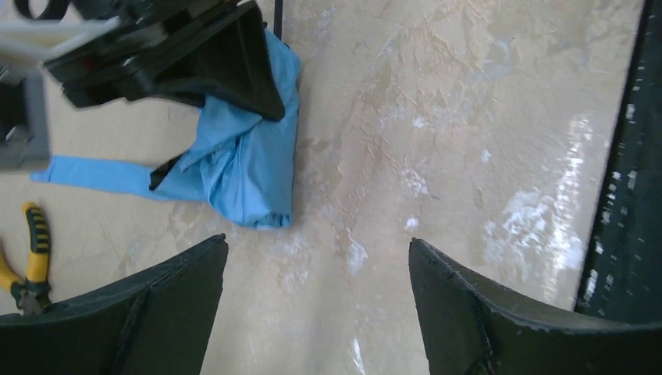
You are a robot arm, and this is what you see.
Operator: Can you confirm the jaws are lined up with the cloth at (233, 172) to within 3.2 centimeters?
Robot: no
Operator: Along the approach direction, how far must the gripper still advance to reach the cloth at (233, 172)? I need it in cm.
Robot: about 8.6 centimeters
